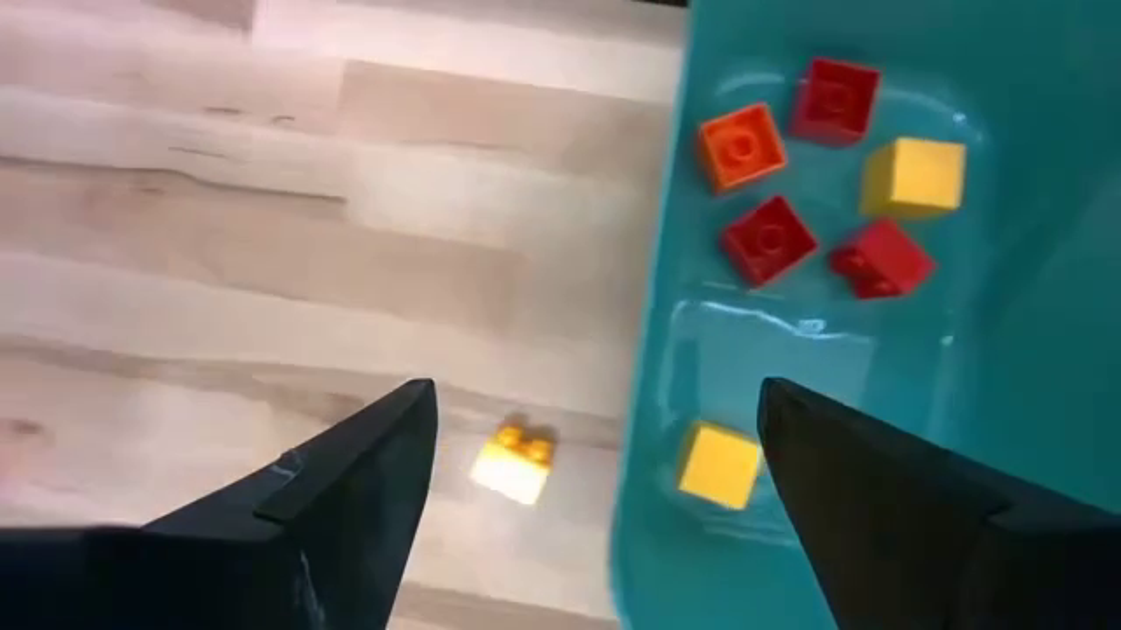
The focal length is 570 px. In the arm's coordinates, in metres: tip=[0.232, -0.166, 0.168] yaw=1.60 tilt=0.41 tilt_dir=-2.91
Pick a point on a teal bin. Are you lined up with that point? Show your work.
Teal bin: at (1034, 315)
Where the gripper would land: (612, 363)
Error right in the picture ≈ 0.184 m
Error up in the picture ≈ 0.023 m
Picture right, in the arm's axes = (cos(yaw), sin(yaw)) = (cos(1.60), sin(1.60)) = (-0.029, 1.000)
Picture up, in the arm's axes = (-sin(yaw), cos(yaw)) = (-1.000, -0.029)
Move = error right × picture right + error up × picture up = 0.184 × (-0.029, 1.000) + 0.023 × (-1.000, -0.029) = (-0.028, 0.183) m
Goal = tip + move = (0.232, -0.166) + (-0.028, 0.183) = (0.204, 0.017) m
Length of the move = √((-0.028)² + 0.183²) = 0.185 m
Lined up (within 0.02 m)? 0.185 ≥ 0.02, so no
